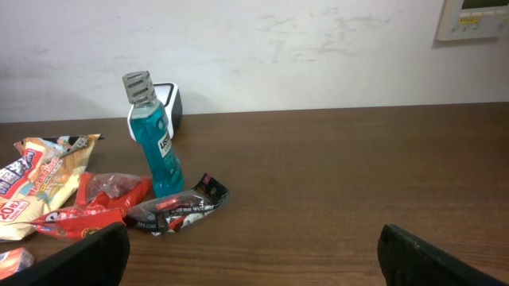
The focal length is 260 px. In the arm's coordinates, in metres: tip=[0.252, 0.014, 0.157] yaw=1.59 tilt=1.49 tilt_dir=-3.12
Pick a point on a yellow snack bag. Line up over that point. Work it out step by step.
Yellow snack bag: pixel (40, 179)
Spot straight below the gripper: below the image
Error right in the image ≈ -0.318 m
Error up in the image ≈ 0.227 m
Image right, in the arm's axes = (cos(yaw), sin(yaw)) = (cos(1.59), sin(1.59)) = (-0.019, 1.000)
Image up, in the arm's axes = (-sin(yaw), cos(yaw)) = (-1.000, -0.019)
Move = error right * image right + error up * image up = -0.318 * (-0.019, 1.000) + 0.227 * (-1.000, -0.019) = (-0.221, -0.322) m
Target = tip + move = (0.252, 0.014) + (-0.221, -0.322) = (0.031, -0.308) m
Distance to move = sqrt((-0.221)^2 + (-0.322)^2) = 0.391 m
Lined up already (within 0.02 m)? 0.391 >= 0.02, so no
